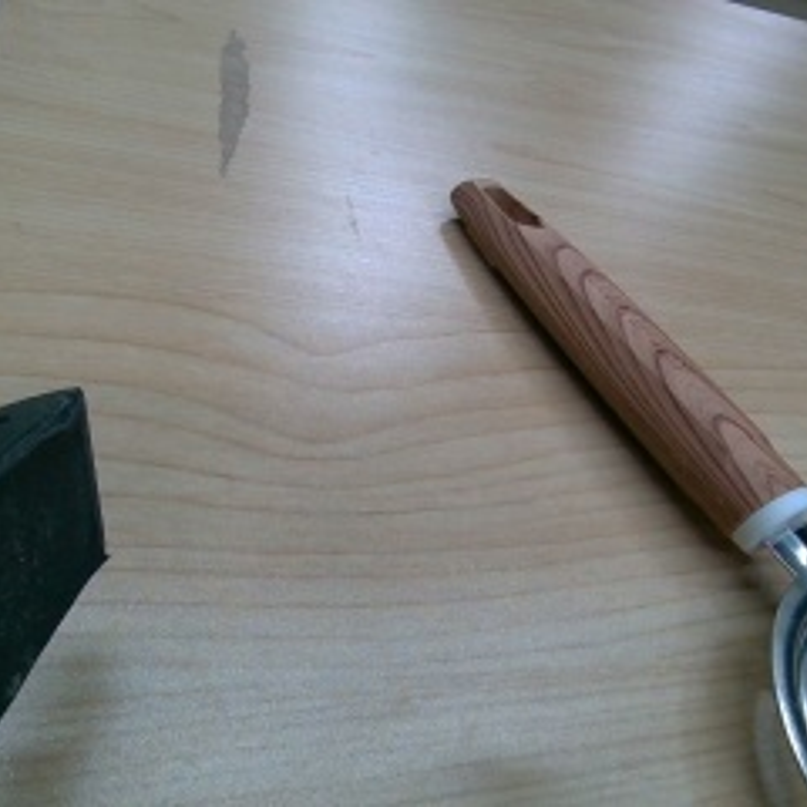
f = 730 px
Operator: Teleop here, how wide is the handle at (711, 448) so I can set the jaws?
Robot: 1.8 centimetres
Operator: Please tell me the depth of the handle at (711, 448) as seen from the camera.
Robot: 14.7 centimetres
